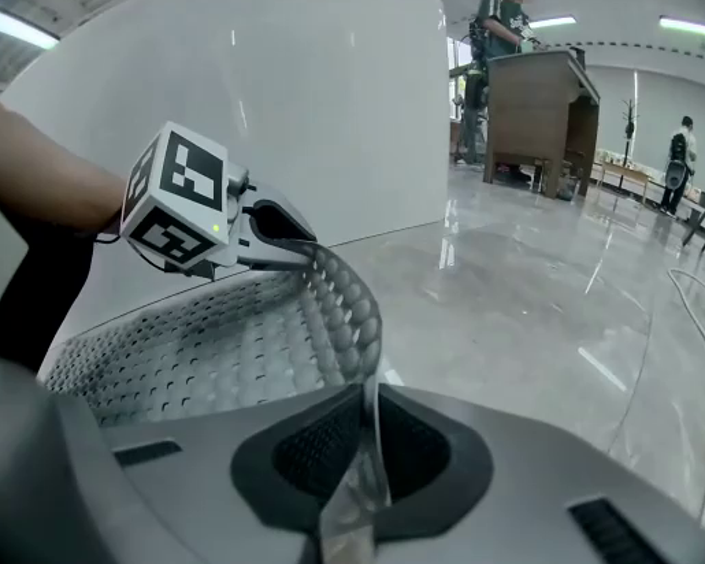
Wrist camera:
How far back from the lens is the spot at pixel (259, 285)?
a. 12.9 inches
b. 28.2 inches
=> a
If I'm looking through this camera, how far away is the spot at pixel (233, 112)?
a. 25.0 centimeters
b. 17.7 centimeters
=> a
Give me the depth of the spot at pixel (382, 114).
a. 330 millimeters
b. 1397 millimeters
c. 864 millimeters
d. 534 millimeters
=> a
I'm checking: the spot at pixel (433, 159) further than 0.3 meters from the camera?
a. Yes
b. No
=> a
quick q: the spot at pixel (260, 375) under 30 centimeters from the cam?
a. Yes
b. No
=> a
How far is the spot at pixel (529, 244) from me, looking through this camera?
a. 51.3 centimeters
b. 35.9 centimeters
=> b
